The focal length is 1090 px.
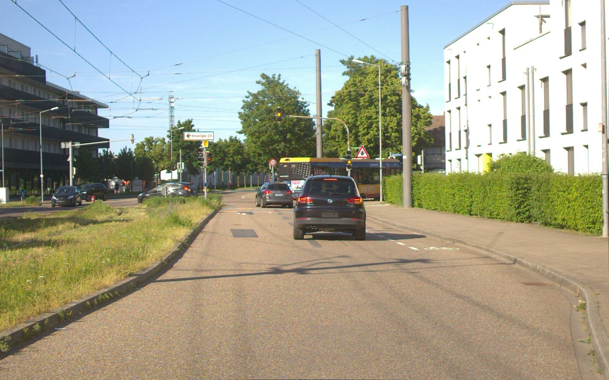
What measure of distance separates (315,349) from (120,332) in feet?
6.68

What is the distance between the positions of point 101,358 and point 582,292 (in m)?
8.06

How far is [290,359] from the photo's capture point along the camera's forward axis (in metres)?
9.19

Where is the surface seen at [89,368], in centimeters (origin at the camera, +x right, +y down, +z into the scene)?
(-170, 145, 869)

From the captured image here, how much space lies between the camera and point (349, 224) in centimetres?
2681

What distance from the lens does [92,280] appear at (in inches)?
549

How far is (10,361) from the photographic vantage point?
8.90 meters

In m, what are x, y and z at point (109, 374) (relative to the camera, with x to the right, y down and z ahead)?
(-1.48, 1.44, 8.34)

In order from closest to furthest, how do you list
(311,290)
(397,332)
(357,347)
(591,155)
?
(357,347) → (397,332) → (311,290) → (591,155)

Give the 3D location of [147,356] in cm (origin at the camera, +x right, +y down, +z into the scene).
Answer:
(-131, 143, 921)

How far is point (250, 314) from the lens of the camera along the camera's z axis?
12164 millimetres

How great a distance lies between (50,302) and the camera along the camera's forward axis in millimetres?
11495

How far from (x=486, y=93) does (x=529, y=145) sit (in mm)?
9056

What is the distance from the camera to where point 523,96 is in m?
48.0

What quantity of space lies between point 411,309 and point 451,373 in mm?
4189

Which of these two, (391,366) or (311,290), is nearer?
(391,366)

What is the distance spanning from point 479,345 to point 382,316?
2096 millimetres

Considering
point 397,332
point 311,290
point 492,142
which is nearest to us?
point 397,332

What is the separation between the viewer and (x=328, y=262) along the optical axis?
64.5ft

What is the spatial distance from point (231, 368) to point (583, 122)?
32.7m

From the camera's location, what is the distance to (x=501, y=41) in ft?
170

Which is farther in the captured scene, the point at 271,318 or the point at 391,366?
the point at 271,318

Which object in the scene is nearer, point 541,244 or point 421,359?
point 421,359
